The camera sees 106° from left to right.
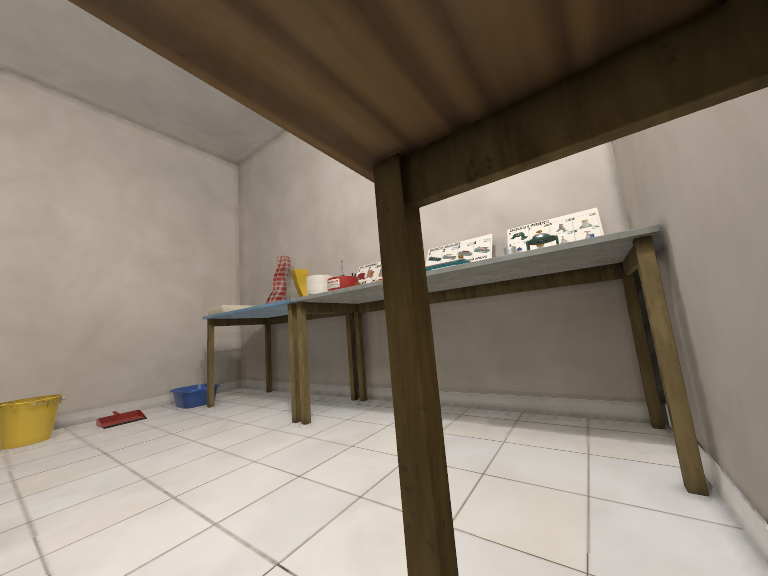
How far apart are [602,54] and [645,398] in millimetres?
1636

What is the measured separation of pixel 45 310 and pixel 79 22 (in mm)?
2015

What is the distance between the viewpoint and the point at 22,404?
1.768m

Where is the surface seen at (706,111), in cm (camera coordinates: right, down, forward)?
(56.3, -30.8, 50.4)

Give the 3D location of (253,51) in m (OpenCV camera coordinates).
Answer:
(-0.098, -0.177, 0.217)

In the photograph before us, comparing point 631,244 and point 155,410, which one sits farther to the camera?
point 155,410

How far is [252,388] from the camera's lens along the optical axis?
10.238ft

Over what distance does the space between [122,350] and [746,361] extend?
353.3cm

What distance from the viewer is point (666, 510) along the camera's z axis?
0.744 m

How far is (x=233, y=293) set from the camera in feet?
10.982

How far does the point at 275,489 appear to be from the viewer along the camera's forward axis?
1012 mm

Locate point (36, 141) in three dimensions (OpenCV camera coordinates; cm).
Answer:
(-271.8, -114.6, 226.2)

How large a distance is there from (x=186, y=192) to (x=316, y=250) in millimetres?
1687

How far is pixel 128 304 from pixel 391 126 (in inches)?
126.82

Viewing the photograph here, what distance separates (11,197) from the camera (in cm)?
211.8

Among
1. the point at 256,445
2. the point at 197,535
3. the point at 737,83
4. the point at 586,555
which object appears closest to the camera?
the point at 737,83

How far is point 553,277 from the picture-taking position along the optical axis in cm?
151.3

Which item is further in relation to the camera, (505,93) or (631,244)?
(631,244)

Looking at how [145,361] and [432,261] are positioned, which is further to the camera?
[145,361]

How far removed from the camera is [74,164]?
241.9cm

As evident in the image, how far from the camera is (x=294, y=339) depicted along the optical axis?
1842 mm

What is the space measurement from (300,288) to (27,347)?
1.935 meters

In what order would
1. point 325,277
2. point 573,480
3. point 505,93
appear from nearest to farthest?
1. point 505,93
2. point 573,480
3. point 325,277
